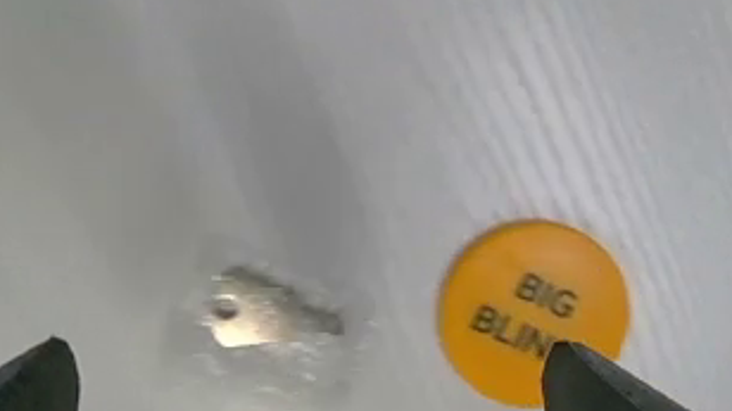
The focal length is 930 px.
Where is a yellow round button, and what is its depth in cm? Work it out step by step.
Location: (533, 286)
Endpoints: (449, 360), (609, 257)
Size in pixels = sqrt((609 - 449)**2 + (360 - 257)**2) = 190 px
Actual size ~ 4.9 cm
Distance = focal length * actual size / size in pixels = 930 * 4.9 / 190 = 24.0 cm
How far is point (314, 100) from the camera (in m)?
0.228
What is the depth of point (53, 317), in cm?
23.7
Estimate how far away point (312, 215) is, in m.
0.234
